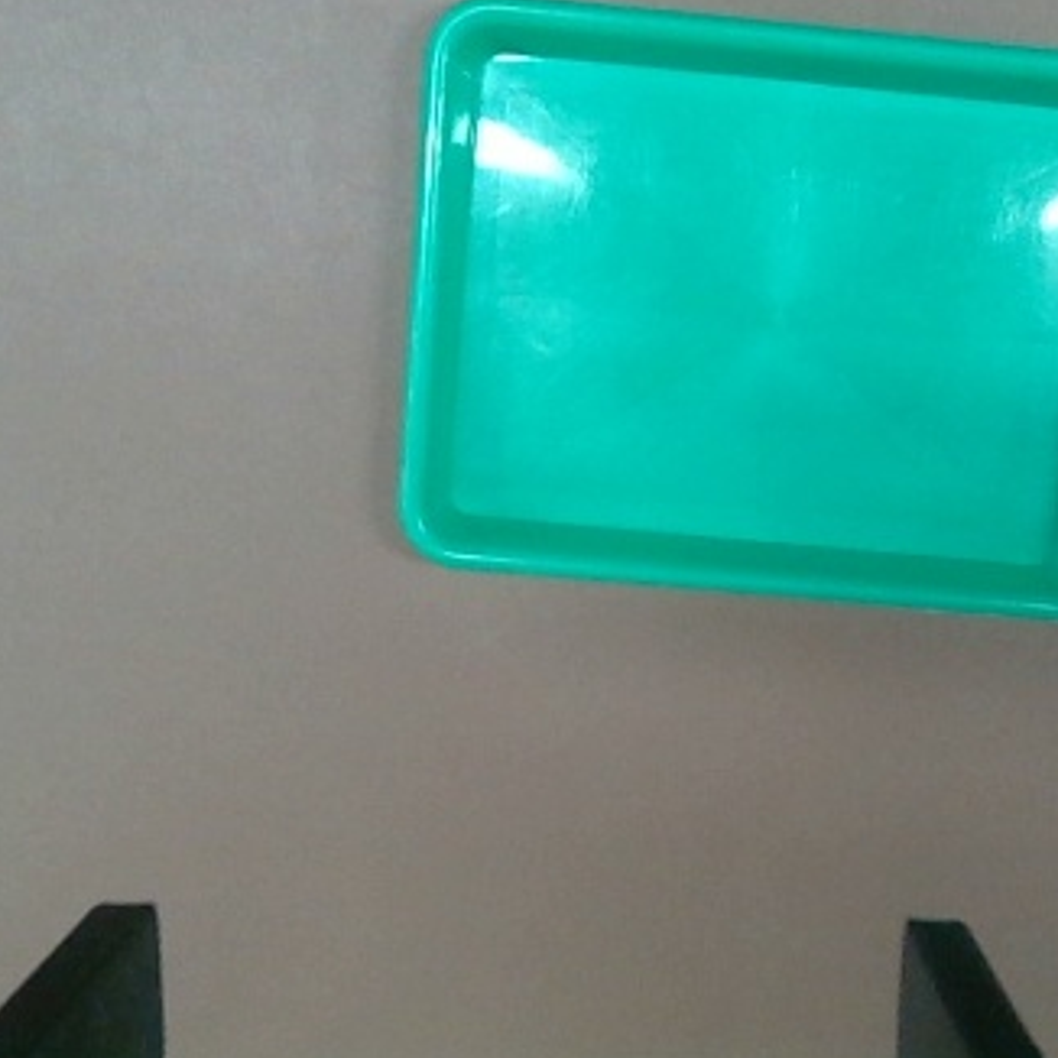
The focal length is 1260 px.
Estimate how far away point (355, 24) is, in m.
0.557
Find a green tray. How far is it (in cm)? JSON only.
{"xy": [790, 306], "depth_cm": 58.5}
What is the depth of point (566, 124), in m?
0.567
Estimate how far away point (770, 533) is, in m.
0.607
